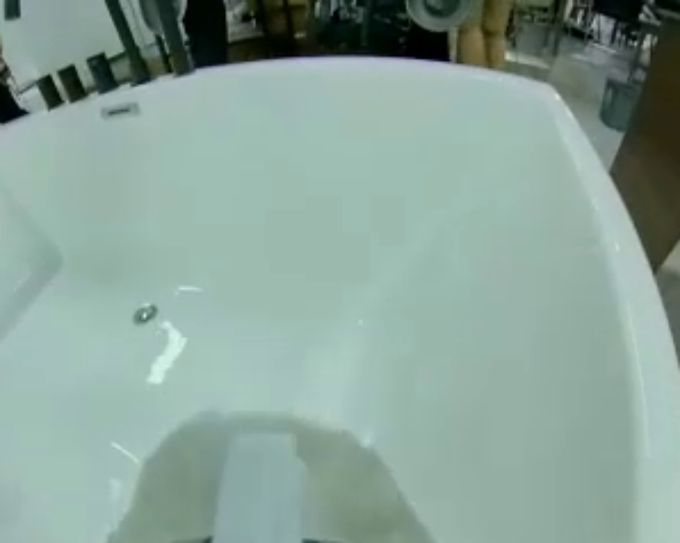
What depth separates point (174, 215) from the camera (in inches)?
28.35

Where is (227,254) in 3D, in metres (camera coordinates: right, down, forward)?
(-0.240, -0.043, 0.730)

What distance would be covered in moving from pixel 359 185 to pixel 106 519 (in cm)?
72.1

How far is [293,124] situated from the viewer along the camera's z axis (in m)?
0.56

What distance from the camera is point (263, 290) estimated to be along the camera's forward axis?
2.448 feet

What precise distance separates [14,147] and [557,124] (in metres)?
1.22

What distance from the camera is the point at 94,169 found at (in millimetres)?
716

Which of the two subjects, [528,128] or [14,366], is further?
[14,366]

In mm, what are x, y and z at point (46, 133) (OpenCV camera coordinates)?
(-705, -402, 697)

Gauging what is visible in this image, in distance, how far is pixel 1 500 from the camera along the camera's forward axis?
38.5 cm

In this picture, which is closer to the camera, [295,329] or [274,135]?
[274,135]

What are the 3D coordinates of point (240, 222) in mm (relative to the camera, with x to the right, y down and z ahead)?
(-192, -102, 679)

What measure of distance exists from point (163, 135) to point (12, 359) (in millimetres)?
711

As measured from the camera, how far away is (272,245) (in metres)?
0.69

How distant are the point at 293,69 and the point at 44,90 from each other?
62.1cm

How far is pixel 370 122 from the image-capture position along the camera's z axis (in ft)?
1.73

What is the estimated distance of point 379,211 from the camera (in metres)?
0.59

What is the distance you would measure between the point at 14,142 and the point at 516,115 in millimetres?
1166

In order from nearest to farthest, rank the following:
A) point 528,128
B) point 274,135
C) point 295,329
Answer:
point 528,128, point 274,135, point 295,329

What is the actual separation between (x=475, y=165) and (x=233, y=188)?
412 millimetres

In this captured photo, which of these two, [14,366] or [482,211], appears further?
[14,366]

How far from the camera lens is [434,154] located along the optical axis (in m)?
0.52

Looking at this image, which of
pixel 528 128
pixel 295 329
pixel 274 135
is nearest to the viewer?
pixel 528 128
